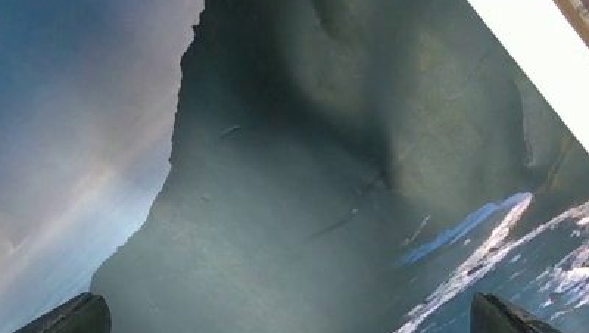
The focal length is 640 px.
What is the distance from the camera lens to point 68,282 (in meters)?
0.19

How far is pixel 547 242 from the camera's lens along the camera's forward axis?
0.20 metres

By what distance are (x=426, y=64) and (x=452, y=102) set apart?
0.01 metres

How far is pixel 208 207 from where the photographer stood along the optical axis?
0.19 metres

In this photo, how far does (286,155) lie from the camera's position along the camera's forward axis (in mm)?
182

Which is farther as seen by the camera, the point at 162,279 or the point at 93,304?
the point at 162,279

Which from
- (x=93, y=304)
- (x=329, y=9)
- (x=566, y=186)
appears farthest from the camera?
(x=566, y=186)

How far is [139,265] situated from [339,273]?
6.2 centimetres

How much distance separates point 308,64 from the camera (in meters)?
0.17

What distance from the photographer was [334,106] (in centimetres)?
17.8

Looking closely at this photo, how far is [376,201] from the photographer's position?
0.619 ft

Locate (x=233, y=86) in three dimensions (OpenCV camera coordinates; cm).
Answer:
(-1.7, -2.1, 17.5)

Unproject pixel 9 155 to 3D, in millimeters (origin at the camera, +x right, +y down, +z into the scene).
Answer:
(-80, -3, 178)

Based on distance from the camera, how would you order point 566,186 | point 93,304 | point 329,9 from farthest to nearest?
1. point 566,186
2. point 329,9
3. point 93,304

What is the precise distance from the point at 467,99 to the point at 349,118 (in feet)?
0.11

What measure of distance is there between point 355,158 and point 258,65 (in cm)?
3.8

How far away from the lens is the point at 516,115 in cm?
18.2

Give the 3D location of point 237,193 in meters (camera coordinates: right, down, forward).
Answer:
(-0.017, 0.008, 0.186)

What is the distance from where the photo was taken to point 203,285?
0.640ft

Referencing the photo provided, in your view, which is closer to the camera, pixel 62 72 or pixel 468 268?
pixel 62 72

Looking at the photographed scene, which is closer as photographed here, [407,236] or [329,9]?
[329,9]

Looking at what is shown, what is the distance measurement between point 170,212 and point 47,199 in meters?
0.04

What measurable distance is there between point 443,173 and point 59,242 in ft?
0.38
